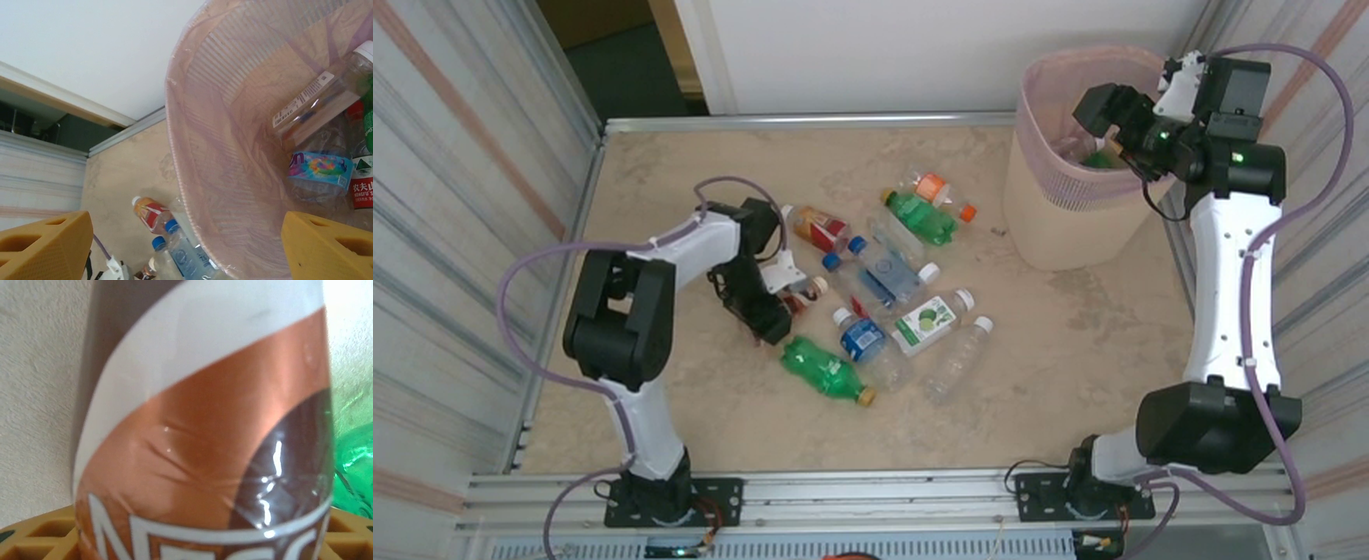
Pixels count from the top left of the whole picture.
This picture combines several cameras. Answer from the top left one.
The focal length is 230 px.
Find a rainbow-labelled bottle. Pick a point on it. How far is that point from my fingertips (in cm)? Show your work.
Where the fingertips would meet: at (186, 221), depth ≈ 9.4 cm
Rainbow-labelled bottle: at (320, 169), depth ≈ 28.2 cm
Ahead = object depth - fingertip depth = 28.2 - 9.4 = 18.8 cm
Right of the fingertips ≈ 16.7 cm
Down from the fingertips ≈ 0.4 cm
Total distance = √(ahead² + right² + down²) = √(18.8² + 16.7² + 0.4²) = 25.1 cm
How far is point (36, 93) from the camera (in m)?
0.725
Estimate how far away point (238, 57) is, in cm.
25.7
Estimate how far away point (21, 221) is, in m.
0.792
